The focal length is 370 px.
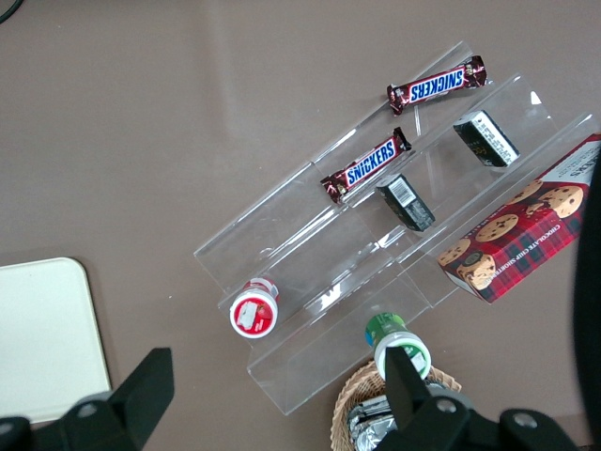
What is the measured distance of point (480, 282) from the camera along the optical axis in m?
0.357

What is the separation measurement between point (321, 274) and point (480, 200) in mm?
260

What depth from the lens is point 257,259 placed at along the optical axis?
57.7 centimetres

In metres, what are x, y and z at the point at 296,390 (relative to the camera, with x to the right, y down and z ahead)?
(-0.013, 0.224, 0.499)

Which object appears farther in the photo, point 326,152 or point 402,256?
point 326,152

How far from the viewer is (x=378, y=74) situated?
56.0 cm

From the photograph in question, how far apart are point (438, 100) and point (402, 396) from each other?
20.76 inches

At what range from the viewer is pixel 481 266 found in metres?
0.359

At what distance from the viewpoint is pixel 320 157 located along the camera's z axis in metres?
0.567

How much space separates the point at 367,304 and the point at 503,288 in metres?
0.163

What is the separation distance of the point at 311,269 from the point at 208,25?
0.393m

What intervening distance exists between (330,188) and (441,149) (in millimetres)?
197

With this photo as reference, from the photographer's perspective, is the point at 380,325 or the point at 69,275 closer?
the point at 380,325

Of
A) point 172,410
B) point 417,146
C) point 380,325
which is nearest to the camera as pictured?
point 380,325

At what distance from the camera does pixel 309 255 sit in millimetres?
580

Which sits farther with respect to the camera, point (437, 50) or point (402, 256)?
point (437, 50)

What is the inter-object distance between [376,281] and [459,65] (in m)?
0.324

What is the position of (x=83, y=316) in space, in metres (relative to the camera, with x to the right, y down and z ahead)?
(-0.343, 0.144, 0.578)

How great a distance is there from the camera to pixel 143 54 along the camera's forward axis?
550 mm

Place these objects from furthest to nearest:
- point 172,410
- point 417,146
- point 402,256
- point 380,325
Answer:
point 172,410, point 417,146, point 402,256, point 380,325

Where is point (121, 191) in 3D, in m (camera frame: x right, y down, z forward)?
(-0.279, -0.048, 0.565)

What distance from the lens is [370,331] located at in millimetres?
444

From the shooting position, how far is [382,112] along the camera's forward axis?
1.846 feet
